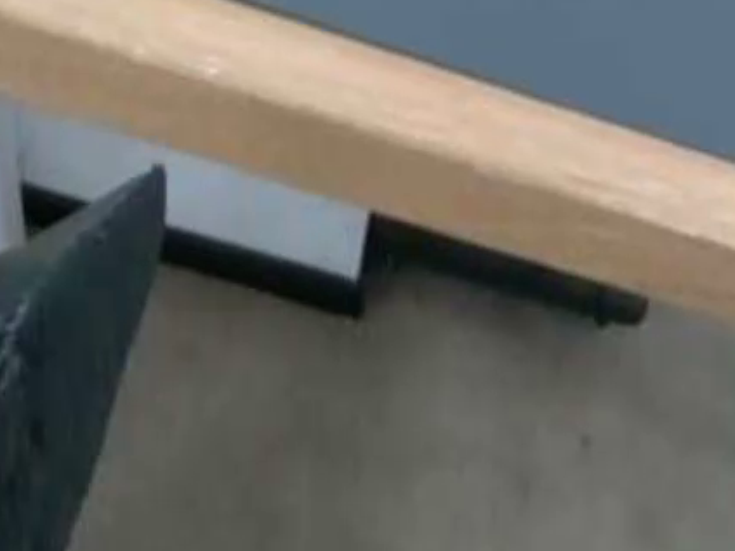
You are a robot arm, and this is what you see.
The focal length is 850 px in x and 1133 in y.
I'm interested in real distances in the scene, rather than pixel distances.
Q: How far is the spot at pixel <492, 437> to the spot at pixel <72, 351>?
A: The distance is about 111.7 centimetres.
Q: How far is the spot at pixel <485, 501> away from the spot at pixel <485, 358>?
A: I'd say 19.0 centimetres.
Q: Which is further into the scene, the spot at pixel <492, 437> or the spot at pixel <72, 351>?
A: I'd go with the spot at pixel <492, 437>.
Q: Tell me if the spot at pixel <485, 358> is nearer to the camera than 310 centimetres.
A: yes
Q: How far away does the spot at pixel <586, 543> sit from the point where this was shot?
A: The camera is 111.6 centimetres from the spot at pixel <586, 543>.
Q: Relative to the spot at pixel <713, 174>, how far back does the spot at pixel <694, 355> sit?
A: About 108.3 centimetres further away.
